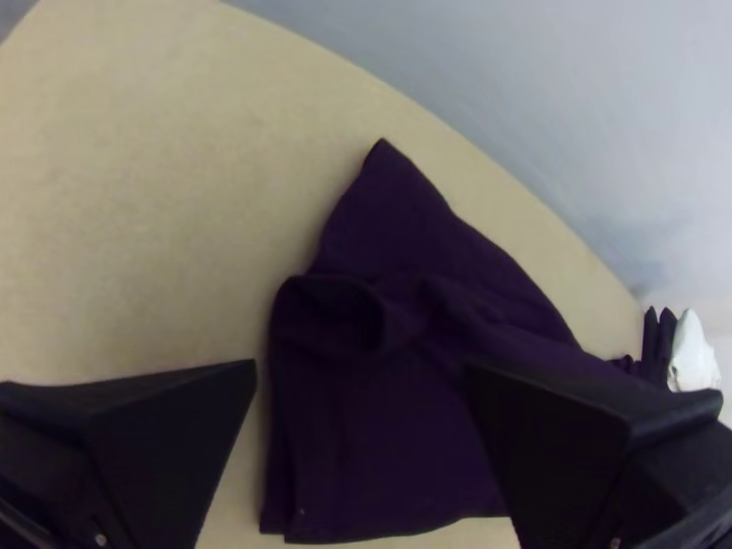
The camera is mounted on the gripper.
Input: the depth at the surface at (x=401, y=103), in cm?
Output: 22.8
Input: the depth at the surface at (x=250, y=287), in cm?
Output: 15.2
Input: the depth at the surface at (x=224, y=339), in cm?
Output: 14.2
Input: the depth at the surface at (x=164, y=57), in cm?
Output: 13.6
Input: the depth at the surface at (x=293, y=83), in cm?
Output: 18.0
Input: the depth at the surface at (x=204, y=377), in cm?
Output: 7.4
